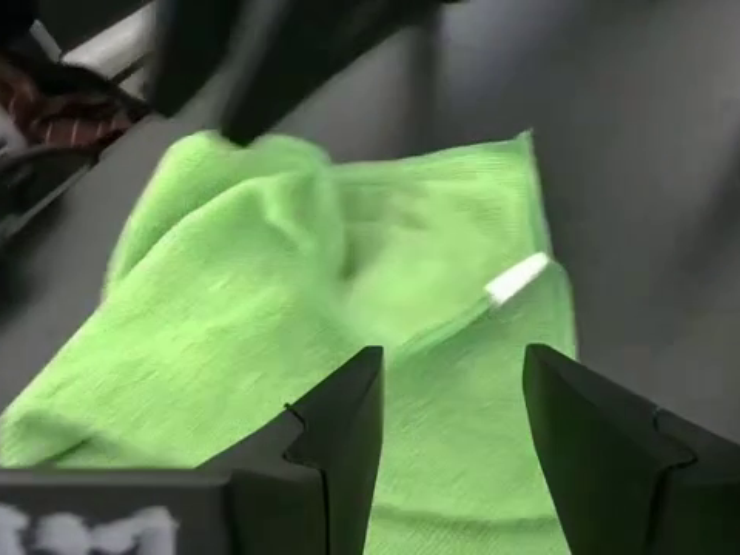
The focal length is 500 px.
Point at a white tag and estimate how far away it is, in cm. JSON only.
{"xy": [514, 278], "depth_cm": 20.2}
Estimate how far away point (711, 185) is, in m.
0.218
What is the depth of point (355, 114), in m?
0.273
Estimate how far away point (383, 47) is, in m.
0.307
